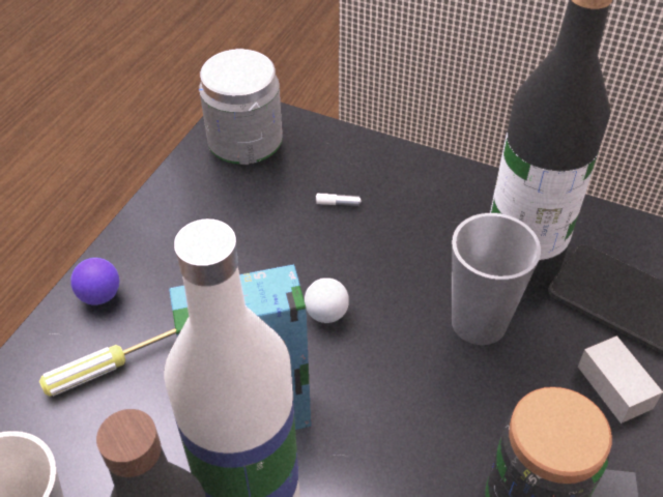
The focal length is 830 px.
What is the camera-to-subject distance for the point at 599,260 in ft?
2.579

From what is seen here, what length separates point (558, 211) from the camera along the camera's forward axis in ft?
2.293

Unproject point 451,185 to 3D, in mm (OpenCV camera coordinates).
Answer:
(125, -65, 864)

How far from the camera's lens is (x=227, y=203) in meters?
0.848

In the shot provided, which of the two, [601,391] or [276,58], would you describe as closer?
[601,391]

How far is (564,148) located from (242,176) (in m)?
0.359

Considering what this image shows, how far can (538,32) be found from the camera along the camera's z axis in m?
1.135

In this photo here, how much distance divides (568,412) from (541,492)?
0.056 m

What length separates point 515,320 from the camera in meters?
0.750

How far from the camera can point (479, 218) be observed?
69.0 cm

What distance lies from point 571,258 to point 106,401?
44.5 cm

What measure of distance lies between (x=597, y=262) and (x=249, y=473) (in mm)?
420

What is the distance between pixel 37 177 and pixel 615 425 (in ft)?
5.527

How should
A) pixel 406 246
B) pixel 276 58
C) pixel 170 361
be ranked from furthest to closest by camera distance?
pixel 276 58, pixel 406 246, pixel 170 361

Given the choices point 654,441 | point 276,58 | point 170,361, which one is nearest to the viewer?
point 170,361

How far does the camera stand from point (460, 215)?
2.742 feet

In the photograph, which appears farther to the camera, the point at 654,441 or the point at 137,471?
the point at 654,441

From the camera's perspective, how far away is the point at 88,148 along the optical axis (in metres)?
2.099

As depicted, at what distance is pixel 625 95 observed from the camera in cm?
114.5

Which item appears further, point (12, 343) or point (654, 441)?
point (12, 343)

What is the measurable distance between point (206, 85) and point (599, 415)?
19.24 inches

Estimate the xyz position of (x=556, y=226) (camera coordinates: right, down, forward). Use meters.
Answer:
(0.194, -0.019, 0.713)

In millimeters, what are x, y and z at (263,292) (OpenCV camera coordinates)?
(-46, 30, 564)
